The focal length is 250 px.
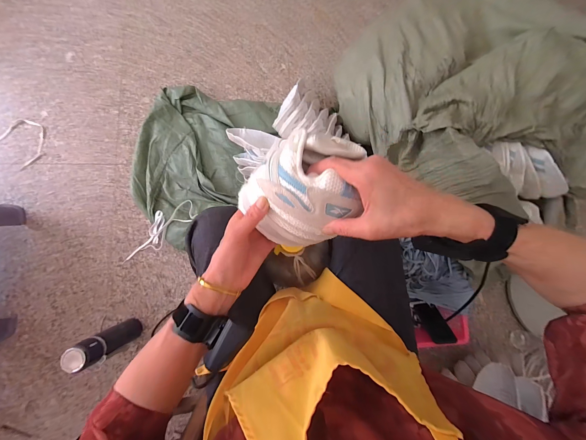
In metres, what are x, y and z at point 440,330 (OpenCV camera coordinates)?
(0.474, 0.355, 0.792)

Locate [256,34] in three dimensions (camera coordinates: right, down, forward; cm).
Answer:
(-14.4, -72.7, 96.5)

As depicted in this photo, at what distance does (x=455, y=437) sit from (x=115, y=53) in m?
1.319

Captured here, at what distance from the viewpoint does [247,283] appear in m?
0.337

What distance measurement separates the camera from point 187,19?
943mm

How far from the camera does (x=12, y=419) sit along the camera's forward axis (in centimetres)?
68.0

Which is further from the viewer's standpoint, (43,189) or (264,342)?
(43,189)

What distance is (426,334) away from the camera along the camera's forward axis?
79.7 cm

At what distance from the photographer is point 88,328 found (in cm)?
75.6

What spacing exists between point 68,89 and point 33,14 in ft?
1.146

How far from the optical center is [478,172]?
1.903 ft

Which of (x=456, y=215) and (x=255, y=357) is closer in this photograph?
(x=456, y=215)

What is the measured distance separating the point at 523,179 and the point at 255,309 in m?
0.805

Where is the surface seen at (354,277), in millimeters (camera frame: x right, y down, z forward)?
(109, 101, 438)

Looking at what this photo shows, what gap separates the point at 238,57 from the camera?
946 mm

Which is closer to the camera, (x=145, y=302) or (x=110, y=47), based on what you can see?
(x=145, y=302)

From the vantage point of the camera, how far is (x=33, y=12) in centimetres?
91.0

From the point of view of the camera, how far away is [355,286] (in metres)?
0.435

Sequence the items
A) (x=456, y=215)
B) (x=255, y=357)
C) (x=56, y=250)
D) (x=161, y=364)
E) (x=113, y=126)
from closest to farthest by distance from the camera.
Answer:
(x=456, y=215) < (x=161, y=364) < (x=255, y=357) < (x=56, y=250) < (x=113, y=126)

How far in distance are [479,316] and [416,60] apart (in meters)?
0.938

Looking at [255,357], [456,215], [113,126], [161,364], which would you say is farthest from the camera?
[113,126]

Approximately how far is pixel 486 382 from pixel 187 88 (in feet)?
4.328

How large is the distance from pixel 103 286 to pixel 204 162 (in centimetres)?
51.0
